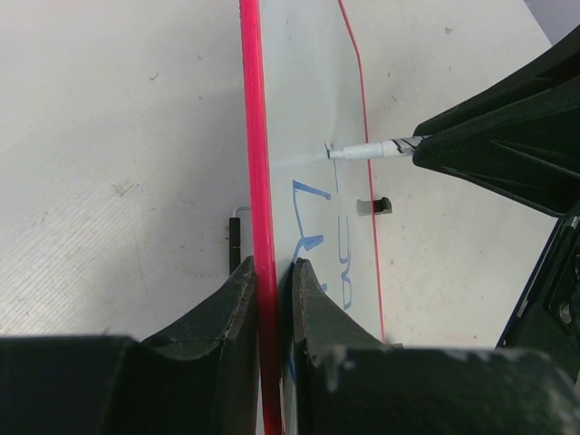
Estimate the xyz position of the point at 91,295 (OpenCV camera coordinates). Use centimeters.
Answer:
(-15.5, 6.1, 30.6)

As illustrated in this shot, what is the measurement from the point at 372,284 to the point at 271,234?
0.993 ft

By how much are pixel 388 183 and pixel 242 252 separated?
191 mm

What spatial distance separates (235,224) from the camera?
35.8cm

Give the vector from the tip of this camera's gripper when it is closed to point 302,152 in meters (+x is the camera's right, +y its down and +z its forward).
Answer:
(0.010, -0.047, 0.023)

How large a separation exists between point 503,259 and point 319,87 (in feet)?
1.355

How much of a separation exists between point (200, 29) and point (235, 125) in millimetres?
95

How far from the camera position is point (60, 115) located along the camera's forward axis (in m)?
0.310

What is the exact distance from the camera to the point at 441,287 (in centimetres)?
46.2

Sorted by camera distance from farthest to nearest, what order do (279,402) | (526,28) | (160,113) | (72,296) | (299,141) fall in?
(526,28) → (160,113) → (72,296) → (299,141) → (279,402)

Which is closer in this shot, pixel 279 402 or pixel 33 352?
pixel 33 352

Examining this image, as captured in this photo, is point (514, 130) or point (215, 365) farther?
point (514, 130)

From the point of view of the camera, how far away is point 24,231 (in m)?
0.291

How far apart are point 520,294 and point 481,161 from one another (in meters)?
0.413

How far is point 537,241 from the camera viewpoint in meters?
0.548

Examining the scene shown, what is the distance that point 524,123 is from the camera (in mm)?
173

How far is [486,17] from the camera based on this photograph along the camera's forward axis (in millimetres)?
552

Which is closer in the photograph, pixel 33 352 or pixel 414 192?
pixel 33 352

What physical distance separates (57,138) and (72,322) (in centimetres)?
14.4

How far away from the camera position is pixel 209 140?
0.361 metres

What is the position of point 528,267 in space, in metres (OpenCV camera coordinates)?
(0.329, 0.069, 0.533)

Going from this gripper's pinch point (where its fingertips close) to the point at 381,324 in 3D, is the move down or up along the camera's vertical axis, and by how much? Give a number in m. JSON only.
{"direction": "down", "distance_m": 0.096}

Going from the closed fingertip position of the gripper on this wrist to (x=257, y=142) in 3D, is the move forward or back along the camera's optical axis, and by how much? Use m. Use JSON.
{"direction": "back", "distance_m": 0.023}

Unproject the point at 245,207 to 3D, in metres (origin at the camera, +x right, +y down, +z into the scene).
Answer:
(-0.042, -0.009, 0.368)

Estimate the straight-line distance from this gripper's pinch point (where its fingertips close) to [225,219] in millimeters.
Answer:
217

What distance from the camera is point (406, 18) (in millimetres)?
486

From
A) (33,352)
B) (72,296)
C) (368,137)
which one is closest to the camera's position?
(33,352)
